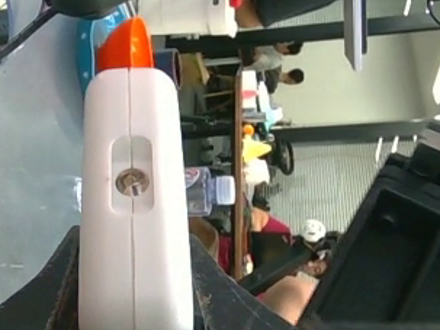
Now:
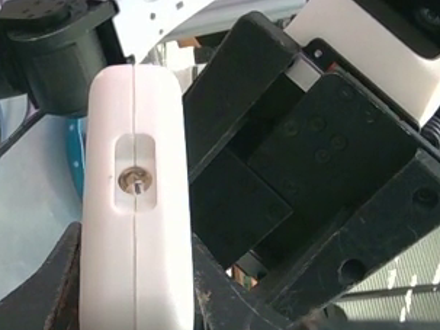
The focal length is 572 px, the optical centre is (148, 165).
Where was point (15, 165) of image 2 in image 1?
[21, 66]
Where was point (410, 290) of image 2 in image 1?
hidden
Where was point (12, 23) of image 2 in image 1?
out of view
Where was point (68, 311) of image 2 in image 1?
on the gripper
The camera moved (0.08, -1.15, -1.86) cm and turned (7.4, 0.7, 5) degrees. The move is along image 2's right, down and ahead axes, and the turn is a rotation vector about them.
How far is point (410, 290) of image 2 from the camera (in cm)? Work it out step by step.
Match in image 1: hidden, so can't triangulate
Estimated depth ≈ 364.0 cm
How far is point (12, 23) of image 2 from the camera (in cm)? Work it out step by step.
Match in image 1: out of view, so can't triangulate
Estimated depth ≈ 40.7 cm
